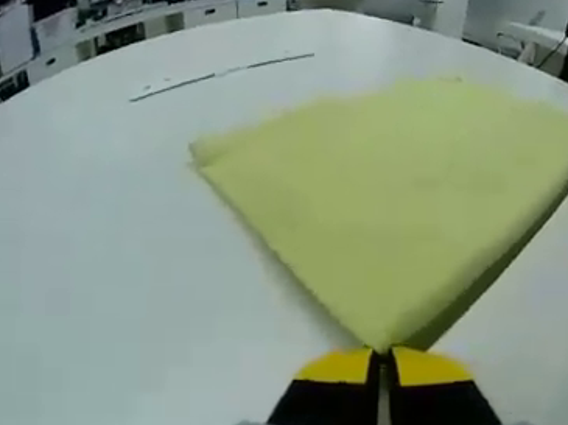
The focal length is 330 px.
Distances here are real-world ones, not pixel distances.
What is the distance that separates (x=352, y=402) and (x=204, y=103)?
1.127 ft

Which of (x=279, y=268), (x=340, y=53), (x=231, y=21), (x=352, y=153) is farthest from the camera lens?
(x=231, y=21)

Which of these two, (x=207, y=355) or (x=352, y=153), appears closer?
(x=207, y=355)

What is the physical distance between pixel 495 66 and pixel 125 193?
624 millimetres

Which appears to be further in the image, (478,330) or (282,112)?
(282,112)

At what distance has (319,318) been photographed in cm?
14.3

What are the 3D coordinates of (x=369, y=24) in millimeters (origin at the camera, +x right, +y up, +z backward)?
(200, 511, -763)

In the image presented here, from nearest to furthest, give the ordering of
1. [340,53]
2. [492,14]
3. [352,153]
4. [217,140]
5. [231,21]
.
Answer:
[352,153] → [217,140] → [340,53] → [231,21] → [492,14]

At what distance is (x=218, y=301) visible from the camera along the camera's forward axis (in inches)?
6.12

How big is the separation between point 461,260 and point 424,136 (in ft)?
0.462

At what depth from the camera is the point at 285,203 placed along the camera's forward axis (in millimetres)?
199

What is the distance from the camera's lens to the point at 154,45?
2.308 ft

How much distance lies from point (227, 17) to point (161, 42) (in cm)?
162.2

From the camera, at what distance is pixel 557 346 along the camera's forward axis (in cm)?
10.5

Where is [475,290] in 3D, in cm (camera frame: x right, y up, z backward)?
(9.1, -3.9, -13.7)

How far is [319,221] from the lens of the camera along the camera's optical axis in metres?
0.183

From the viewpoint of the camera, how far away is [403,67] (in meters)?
0.428

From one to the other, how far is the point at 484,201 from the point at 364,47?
17.94 inches

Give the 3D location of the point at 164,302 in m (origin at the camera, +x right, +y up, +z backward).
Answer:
(-0.064, -0.045, -0.157)

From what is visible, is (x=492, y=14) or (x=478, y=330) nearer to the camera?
(x=478, y=330)

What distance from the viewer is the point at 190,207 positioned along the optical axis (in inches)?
8.32

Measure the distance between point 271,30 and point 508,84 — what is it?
0.536 meters

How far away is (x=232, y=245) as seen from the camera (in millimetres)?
183
